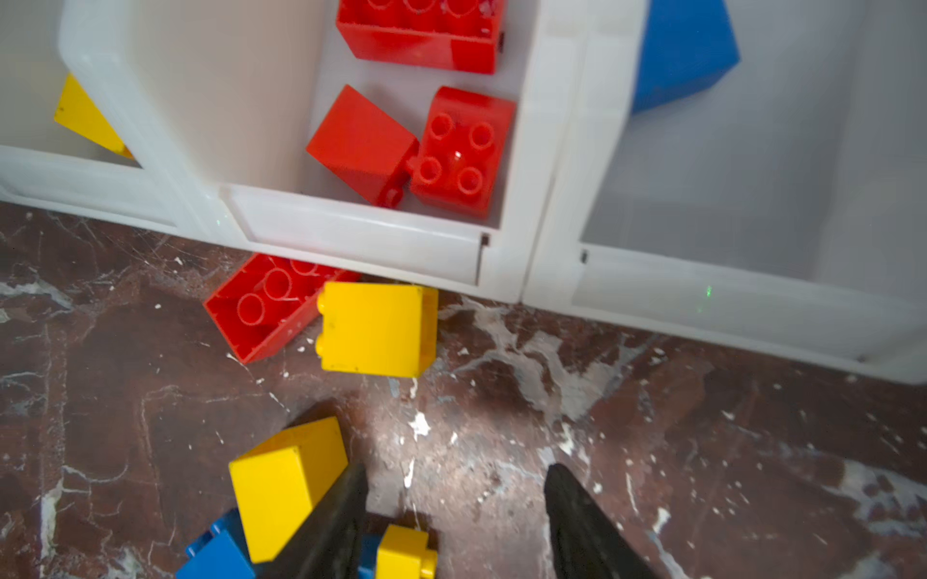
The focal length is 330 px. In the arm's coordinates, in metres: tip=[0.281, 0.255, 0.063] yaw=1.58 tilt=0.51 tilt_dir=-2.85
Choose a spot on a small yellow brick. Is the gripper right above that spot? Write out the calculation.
Small yellow brick: pixel (378, 336)
Spot straight below the gripper: (473, 414)
Gap right in the image ≈ -0.033 m
Gap up in the image ≈ 0.035 m
Image right, in the arm's axes = (cos(yaw), sin(yaw)) = (cos(1.58), sin(1.58)) = (-0.009, 1.000)
Image up, in the arm's axes = (-sin(yaw), cos(yaw)) = (-1.000, -0.009)
Move = gap right · image right + gap up · image up = -0.033 · (-0.009, 1.000) + 0.035 · (-1.000, -0.009) = (-0.035, -0.033) m
Goal = tip + move = (0.281, 0.255) + (-0.035, -0.033) = (0.246, 0.222) m
Distance to move = √((-0.035)² + (-0.033)²) = 0.048 m
Lined up (within 0.02 m)? 0.048 ≥ 0.02, so no
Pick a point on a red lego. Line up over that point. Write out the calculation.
Red lego: pixel (423, 33)
Spot straight below the gripper: (473, 414)
Gap right in the image ≈ -0.018 m
Gap up in the image ≈ 0.144 m
Image right, in the arm's axes = (cos(yaw), sin(yaw)) = (cos(1.58), sin(1.58)) = (-0.009, 1.000)
Image up, in the arm's axes = (-sin(yaw), cos(yaw)) = (-1.000, -0.009)
Move = gap right · image right + gap up · image up = -0.018 · (-0.009, 1.000) + 0.144 · (-1.000, -0.009) = (-0.144, -0.019) m
Goal = tip + move = (0.281, 0.255) + (-0.144, -0.019) = (0.137, 0.236) m
Distance to move = √((-0.144)² + (-0.019)²) = 0.145 m
Lined up already (within 0.02 m)? 0.145 ≥ 0.02, so no
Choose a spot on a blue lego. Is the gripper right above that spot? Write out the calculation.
Blue lego: pixel (690, 53)
Spot straight below the gripper: (473, 414)
Gap right in the image ≈ 0.080 m
Gap up in the image ≈ 0.132 m
Image right, in the arm's axes = (cos(yaw), sin(yaw)) = (cos(1.58), sin(1.58)) = (-0.009, 1.000)
Image up, in the arm's axes = (-sin(yaw), cos(yaw)) = (-1.000, -0.009)
Move = gap right · image right + gap up · image up = 0.080 · (-0.009, 1.000) + 0.132 · (-1.000, -0.009) = (-0.133, 0.079) m
Goal = tip + move = (0.281, 0.255) + (-0.133, 0.079) = (0.148, 0.334) m
Distance to move = √((-0.133)² + 0.079²) = 0.155 m
Lined up (within 0.02 m)? 0.155 ≥ 0.02, so no
